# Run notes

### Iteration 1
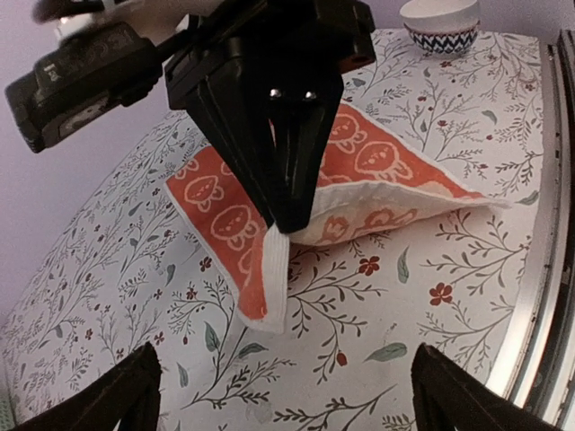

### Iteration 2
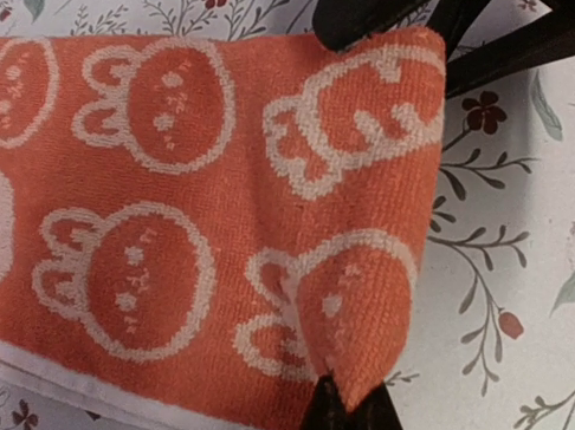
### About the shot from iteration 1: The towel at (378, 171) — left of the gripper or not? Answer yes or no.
No.

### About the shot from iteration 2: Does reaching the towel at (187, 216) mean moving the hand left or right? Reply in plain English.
Pretty sure it's left.

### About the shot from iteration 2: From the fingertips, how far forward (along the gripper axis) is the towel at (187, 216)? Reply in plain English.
Approx. 37 millimeters.

